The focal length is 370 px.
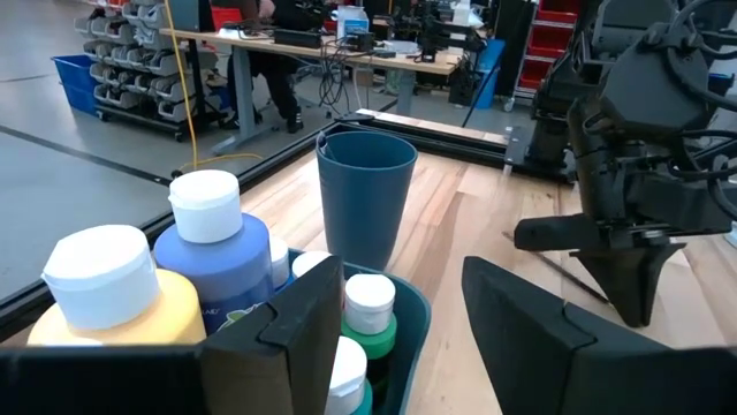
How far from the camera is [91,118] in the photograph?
301.4cm

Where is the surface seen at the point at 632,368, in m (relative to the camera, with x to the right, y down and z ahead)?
(0.032, 0.019, 0.046)

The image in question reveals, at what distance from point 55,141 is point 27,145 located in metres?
0.155

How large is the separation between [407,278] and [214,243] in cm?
23.7

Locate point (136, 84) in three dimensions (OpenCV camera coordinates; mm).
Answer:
(-1703, -912, 2675)

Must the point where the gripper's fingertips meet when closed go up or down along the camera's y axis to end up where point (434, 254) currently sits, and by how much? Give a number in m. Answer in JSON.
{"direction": "down", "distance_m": 0.028}

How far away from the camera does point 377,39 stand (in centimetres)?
219.9

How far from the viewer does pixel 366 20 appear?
7.160 ft

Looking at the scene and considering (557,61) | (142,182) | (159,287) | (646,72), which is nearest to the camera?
(159,287)

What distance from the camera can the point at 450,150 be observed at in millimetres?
639

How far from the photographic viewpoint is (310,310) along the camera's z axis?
0.072 m

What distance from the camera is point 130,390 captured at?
0.035 metres

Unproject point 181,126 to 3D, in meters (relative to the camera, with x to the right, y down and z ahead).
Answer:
(-1.404, -0.623, 2.736)

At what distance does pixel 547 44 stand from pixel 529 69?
284mm

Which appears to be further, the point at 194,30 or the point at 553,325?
the point at 194,30

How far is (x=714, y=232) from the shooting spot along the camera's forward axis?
0.286 metres

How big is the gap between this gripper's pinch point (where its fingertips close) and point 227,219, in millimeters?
86

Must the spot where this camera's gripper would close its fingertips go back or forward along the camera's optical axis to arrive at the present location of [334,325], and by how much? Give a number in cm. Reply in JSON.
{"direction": "back", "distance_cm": 1.8}

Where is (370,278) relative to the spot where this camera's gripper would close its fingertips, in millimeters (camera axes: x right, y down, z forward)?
(-11, 18, 96)

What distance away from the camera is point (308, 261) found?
0.706ft

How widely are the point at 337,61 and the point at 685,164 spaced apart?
187.5 cm

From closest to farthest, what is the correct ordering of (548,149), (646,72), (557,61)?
(646,72), (557,61), (548,149)

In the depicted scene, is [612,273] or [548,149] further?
[548,149]

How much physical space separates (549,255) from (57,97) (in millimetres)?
4394

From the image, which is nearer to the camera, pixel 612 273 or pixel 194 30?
pixel 612 273

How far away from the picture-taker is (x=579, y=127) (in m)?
0.337

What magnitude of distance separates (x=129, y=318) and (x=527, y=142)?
66.1cm
